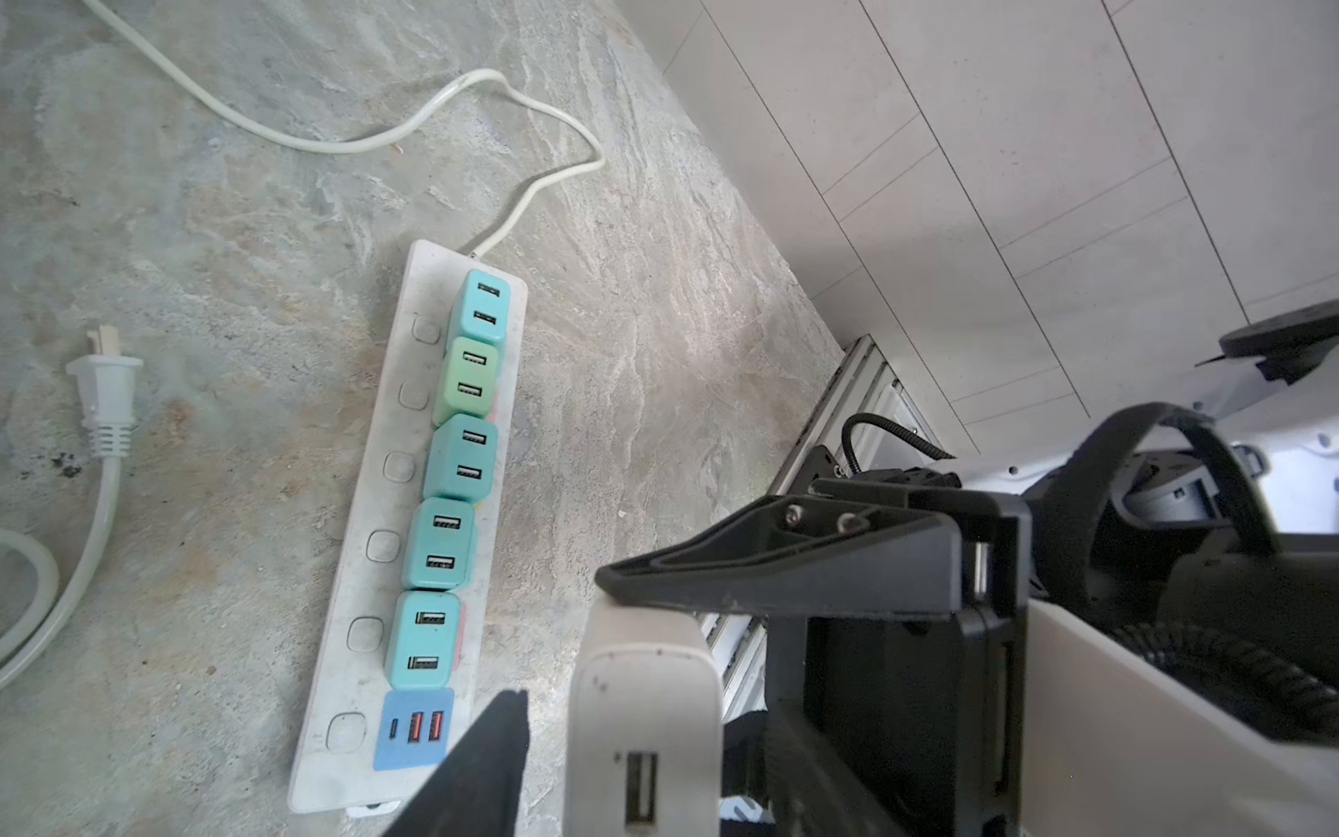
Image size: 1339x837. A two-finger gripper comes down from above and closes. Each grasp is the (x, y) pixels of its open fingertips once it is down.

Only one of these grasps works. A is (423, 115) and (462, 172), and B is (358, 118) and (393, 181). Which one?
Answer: B

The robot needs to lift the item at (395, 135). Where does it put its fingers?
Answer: [[358, 129], [384, 169]]

